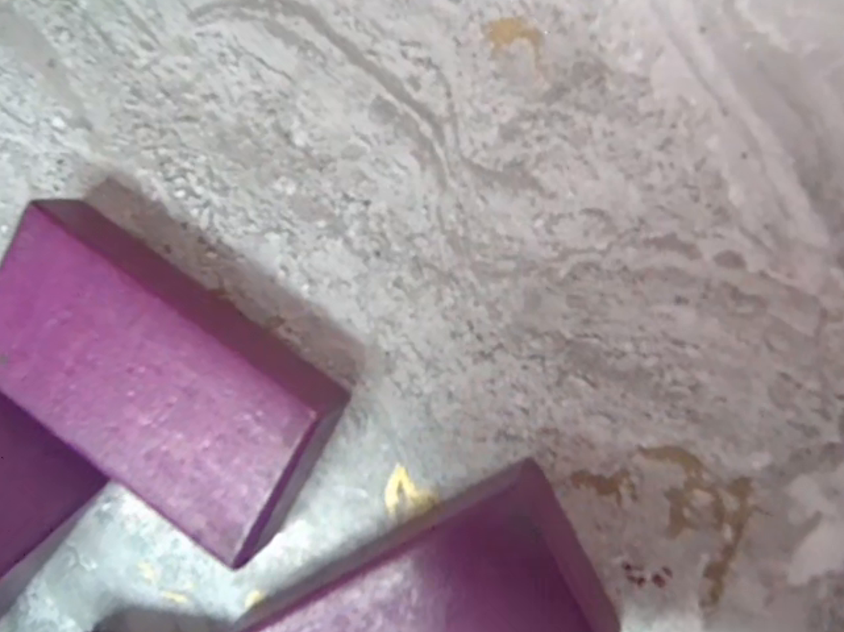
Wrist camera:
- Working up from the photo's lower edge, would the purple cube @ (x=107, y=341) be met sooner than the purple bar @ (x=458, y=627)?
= no
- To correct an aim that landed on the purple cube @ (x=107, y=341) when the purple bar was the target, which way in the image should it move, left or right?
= right
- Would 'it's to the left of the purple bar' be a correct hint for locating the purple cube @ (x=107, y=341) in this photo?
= yes
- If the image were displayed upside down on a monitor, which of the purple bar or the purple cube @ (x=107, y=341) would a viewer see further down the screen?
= the purple cube
